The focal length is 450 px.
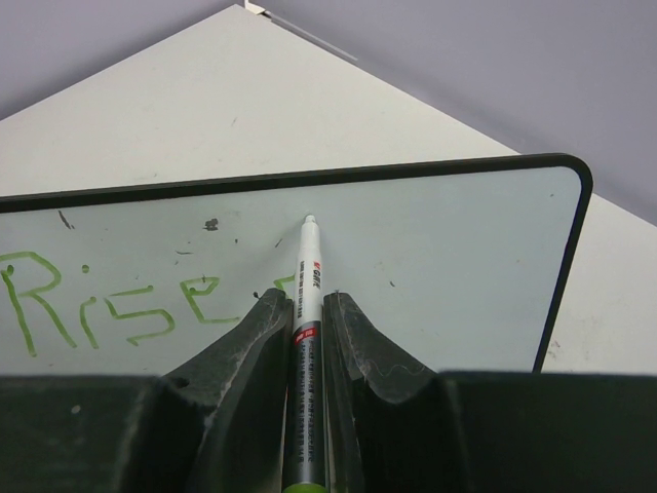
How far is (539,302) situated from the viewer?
0.786ft

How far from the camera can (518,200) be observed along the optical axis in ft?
0.691

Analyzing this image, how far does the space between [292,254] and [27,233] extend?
0.109 meters

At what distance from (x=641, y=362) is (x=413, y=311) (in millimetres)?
277

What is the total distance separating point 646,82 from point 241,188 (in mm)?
429

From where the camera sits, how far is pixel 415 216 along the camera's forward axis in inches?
8.08

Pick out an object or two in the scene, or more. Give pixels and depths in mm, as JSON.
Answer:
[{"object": "marker", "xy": [308, 282], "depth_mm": 152}]

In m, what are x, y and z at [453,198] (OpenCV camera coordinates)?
(0.057, -0.022, 0.204)

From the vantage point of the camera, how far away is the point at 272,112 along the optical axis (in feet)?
1.746

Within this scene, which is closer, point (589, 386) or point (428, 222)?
point (589, 386)

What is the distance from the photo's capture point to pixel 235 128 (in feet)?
1.676

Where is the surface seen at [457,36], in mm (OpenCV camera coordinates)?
(149, -244, 519)

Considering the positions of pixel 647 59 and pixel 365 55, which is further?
pixel 365 55

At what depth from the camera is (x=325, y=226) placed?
0.200 meters

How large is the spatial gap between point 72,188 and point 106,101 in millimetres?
140

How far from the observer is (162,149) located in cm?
48.2

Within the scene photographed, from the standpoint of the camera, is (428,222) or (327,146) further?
(327,146)

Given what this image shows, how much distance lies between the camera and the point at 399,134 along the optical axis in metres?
0.528
